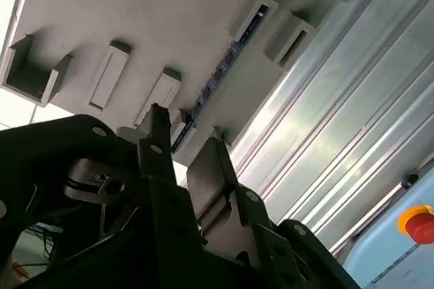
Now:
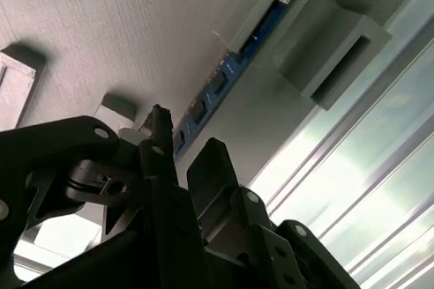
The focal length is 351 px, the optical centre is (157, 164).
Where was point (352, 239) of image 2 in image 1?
[316, 160]
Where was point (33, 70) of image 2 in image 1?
[127, 54]
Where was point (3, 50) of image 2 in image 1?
[111, 44]
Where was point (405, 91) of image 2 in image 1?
[337, 61]
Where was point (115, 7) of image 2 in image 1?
[171, 19]
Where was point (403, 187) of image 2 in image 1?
[344, 123]
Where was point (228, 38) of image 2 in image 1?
[233, 34]
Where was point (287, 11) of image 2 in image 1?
[262, 20]
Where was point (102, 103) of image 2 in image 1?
[163, 72]
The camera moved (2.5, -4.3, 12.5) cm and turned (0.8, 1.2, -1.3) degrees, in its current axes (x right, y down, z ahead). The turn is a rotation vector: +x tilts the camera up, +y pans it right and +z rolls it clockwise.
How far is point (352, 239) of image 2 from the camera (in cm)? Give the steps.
In image 1: (316, 160)
Lens distortion: small
With the camera's turn undone = (316, 160) rotated by (-0.8, -1.2, 1.3) degrees = (307, 168)
Shift in y = 168 − 239 = -71 px
Pixels from centre = 168 − 164 = 4 px
Depth = (focal length × move down − pixels from centre × move ahead) ÷ shift = (351 × (-4.3) − 4 × 12.5) ÷ (-71) = (-1509.3 − 50) ÷ (-71) = -1559.3 ÷ (-71) = 22.0 cm
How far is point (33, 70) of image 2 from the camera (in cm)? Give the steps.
In image 1: (127, 54)
Lens distortion: small
With the camera's turn undone = (127, 54) rotated by (-0.8, -1.2, 1.3) degrees = (122, 58)
Shift in x = 122 − 33 = 89 px
Pixels from centre = 122 − 157 = -35 px
Depth = (focal length × move right − pixels from centre × move ahead) ÷ shift = (351 × 2.5 − (-35) × 12.5) ÷ 89 = (877.5 − (-437.5)) ÷ 89 = 1315 ÷ 89 = 14.8 cm
